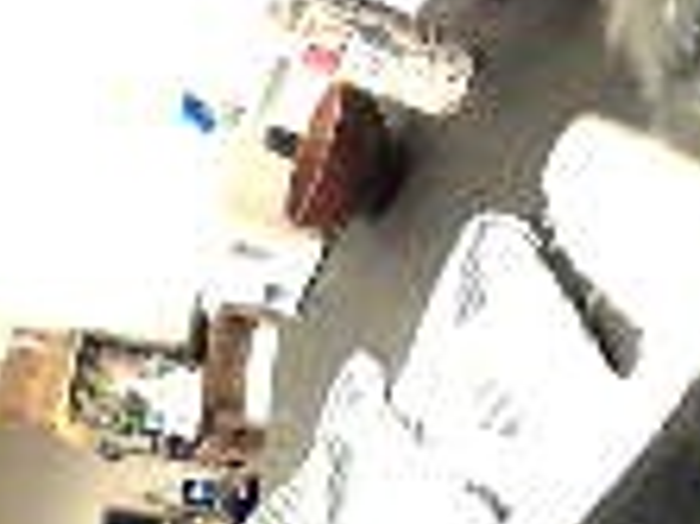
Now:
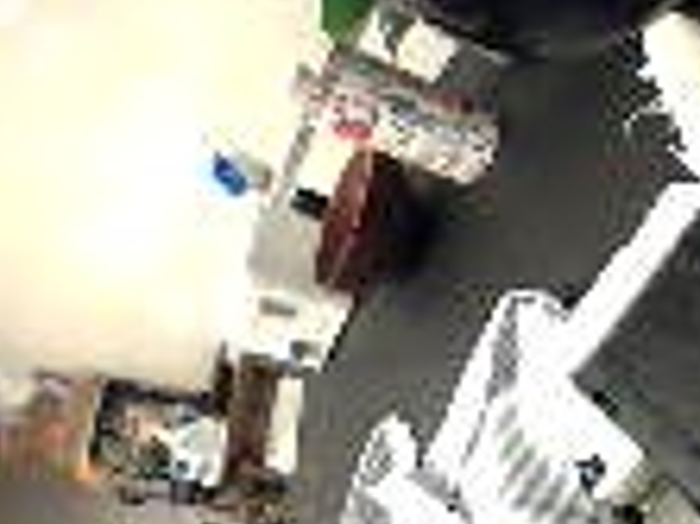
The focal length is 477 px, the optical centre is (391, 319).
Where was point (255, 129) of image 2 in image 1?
[226, 69]
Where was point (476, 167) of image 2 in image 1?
[448, 97]
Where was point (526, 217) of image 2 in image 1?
[499, 147]
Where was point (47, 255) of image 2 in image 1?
[18, 206]
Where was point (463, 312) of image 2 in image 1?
[434, 246]
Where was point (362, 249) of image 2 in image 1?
[333, 185]
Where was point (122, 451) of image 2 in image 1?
[100, 405]
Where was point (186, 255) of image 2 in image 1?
[158, 202]
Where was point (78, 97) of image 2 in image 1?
[47, 41]
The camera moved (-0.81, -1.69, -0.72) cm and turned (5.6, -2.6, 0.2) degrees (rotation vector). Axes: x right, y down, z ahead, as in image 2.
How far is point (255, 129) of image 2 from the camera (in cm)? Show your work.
Match in image 1: (226, 69)
Lens distortion: too large to triangulate
Depth by eye ≈ 81.2 cm
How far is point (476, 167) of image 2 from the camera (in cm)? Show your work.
Match in image 1: (448, 97)
Lens distortion: too large to triangulate
Depth by eye ≈ 43.5 cm
